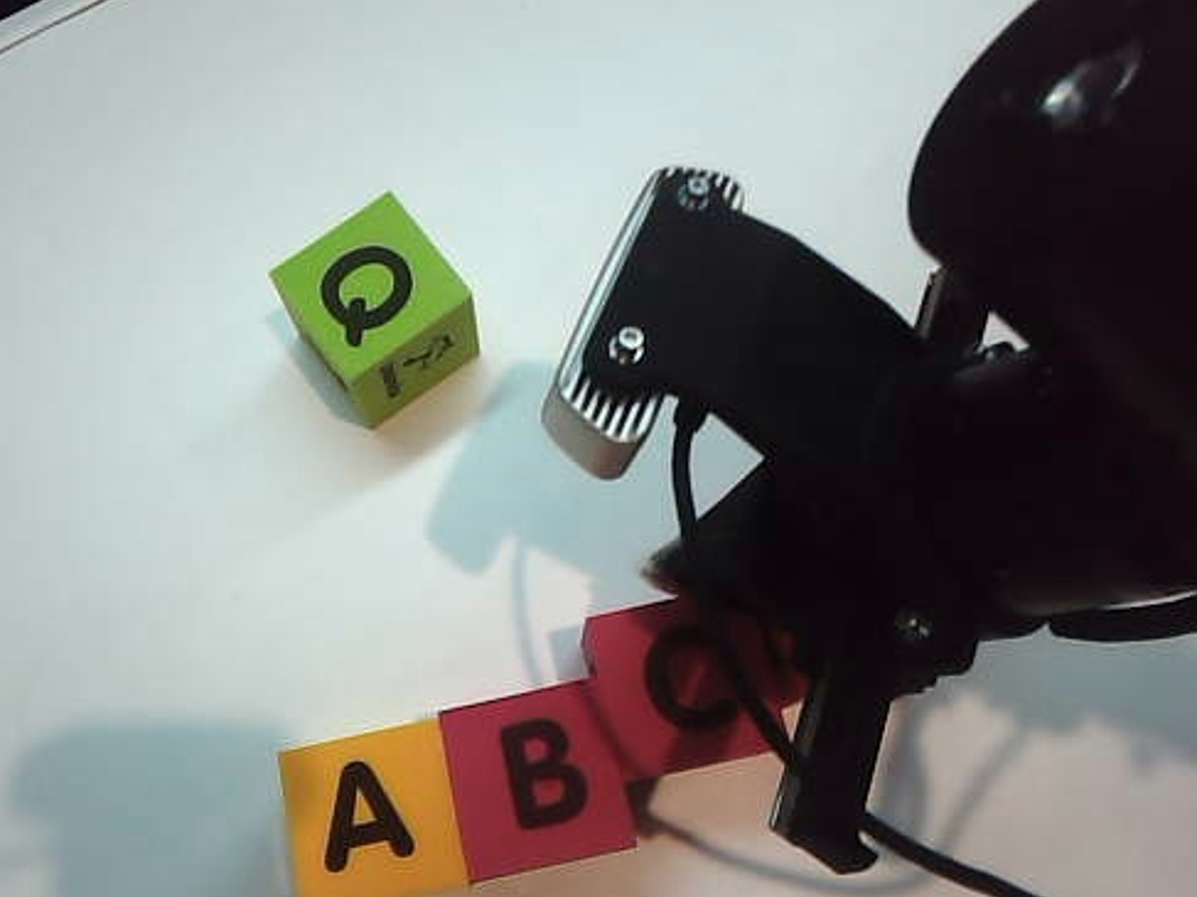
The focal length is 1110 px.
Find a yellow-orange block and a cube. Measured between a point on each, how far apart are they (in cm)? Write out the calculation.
Yellow-orange block: at (372, 819), depth ≈ 33.1 cm
Cube: at (662, 691), depth ≈ 33.7 cm
Gap in the image plane ≈ 9.5 cm
Depth gap = 33.7 − 33.1 = 0.6 cm
Total distance = √(gap in the image plane² + depth gap²) = √(9.5² + 0.6²) = 9.5 cm
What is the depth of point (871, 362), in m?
0.25
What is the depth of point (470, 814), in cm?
32.9
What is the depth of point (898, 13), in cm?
45.3
